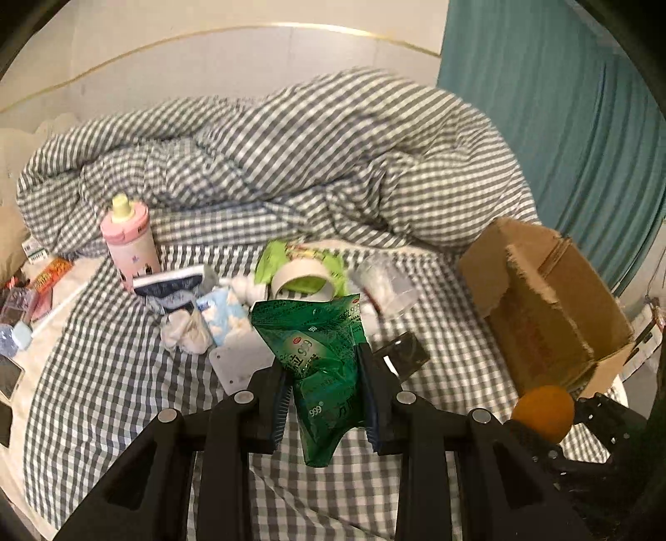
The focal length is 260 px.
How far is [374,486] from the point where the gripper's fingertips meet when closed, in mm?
189

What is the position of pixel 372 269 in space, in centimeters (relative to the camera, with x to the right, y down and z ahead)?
(7.4, -2.3, 38.2)

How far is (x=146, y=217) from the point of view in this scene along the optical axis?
0.30 meters

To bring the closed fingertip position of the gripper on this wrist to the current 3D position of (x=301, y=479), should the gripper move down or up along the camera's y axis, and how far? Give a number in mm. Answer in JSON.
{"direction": "down", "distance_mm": 158}

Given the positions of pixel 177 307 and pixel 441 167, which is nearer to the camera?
pixel 177 307

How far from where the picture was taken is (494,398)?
27.3 cm

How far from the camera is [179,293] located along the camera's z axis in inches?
12.65

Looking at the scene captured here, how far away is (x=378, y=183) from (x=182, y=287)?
35.2cm

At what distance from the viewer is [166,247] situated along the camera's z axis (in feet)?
1.36

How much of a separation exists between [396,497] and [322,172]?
0.46 metres

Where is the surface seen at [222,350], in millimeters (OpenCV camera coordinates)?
(-119, 77, 280)

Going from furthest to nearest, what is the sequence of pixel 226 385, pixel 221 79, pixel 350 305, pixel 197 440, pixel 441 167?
pixel 221 79 > pixel 441 167 > pixel 226 385 > pixel 350 305 > pixel 197 440

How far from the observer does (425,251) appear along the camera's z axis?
50.3cm

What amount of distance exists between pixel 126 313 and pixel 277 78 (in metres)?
1.14

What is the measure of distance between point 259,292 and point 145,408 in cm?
21.7

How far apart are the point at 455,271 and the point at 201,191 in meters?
0.47

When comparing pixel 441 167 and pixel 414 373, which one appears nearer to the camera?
pixel 414 373

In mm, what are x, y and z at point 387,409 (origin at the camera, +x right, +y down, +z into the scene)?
(21, 41, 75)

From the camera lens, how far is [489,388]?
28.5 centimetres

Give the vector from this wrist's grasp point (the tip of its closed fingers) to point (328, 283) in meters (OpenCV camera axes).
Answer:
(0.008, -0.037, 0.238)

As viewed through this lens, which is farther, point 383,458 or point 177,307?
point 177,307

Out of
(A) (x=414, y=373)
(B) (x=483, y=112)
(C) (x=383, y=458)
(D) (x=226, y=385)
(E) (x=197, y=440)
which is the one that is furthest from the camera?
(B) (x=483, y=112)

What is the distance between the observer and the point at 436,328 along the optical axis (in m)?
0.36

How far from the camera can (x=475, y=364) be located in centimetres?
31.3

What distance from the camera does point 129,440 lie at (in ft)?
0.62

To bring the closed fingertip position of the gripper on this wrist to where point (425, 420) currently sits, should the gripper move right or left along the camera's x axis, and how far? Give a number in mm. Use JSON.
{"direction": "right", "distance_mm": 31}

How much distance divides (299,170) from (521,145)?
1777mm
